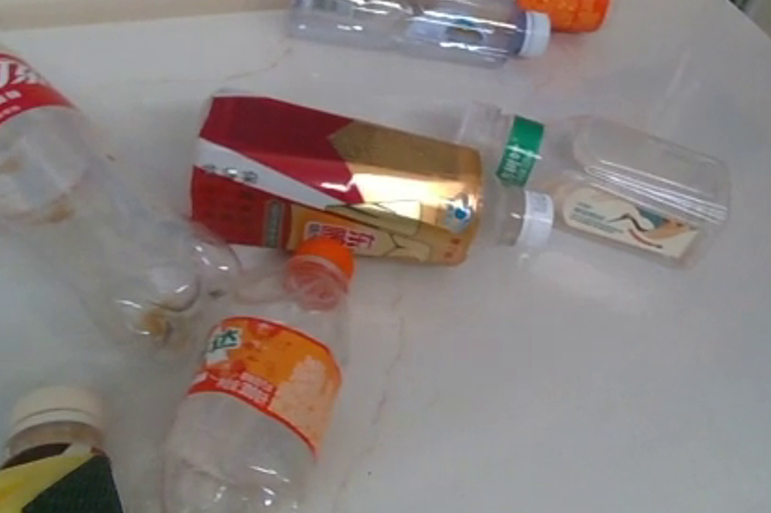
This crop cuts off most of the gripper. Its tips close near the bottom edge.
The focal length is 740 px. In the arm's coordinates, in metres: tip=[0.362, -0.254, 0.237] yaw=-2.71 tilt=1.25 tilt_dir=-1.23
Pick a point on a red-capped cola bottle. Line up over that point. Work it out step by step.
Red-capped cola bottle: at (2, 144)
Going straight down, the gripper lands: below the image
Offset right in the image: about -0.168 m
Offset up in the image: about 0.202 m
Image right, in the arm's axes = (cos(yaw), sin(yaw)) = (cos(-2.71), sin(-2.71)) = (-0.908, -0.418)
Image up, in the arm's axes = (-sin(yaw), cos(yaw)) = (0.418, -0.908)
Move = offset right * image right + offset up * image up = -0.168 * (-0.908, -0.418) + 0.202 * (0.418, -0.908) = (0.237, -0.113) m
New position = tip + move = (0.362, -0.254) + (0.237, -0.113) = (0.599, -0.367) m
Distance to move = sqrt(0.237^2 + (-0.113)^2) = 0.263 m
Lined up before the move (within 0.02 m)? 0.263 >= 0.02, so no
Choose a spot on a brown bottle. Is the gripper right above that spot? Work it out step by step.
Brown bottle: at (60, 428)
Going straight down, the gripper lands: below the image
Offset right in the image: about -0.106 m
Offset up in the image: about 0.092 m
Image right, in the arm's axes = (cos(yaw), sin(yaw)) = (cos(-2.71), sin(-2.71)) = (-0.908, -0.418)
Image up, in the arm's axes = (-sin(yaw), cos(yaw)) = (0.418, -0.908)
Move = offset right * image right + offset up * image up = -0.106 * (-0.908, -0.418) + 0.092 * (0.418, -0.908) = (0.135, -0.039) m
New position = tip + move = (0.362, -0.254) + (0.135, -0.039) = (0.497, -0.293) m
Distance to move = sqrt(0.135^2 + (-0.039)^2) = 0.141 m
Lined up (within 0.02 m)? 0.141 >= 0.02, so no
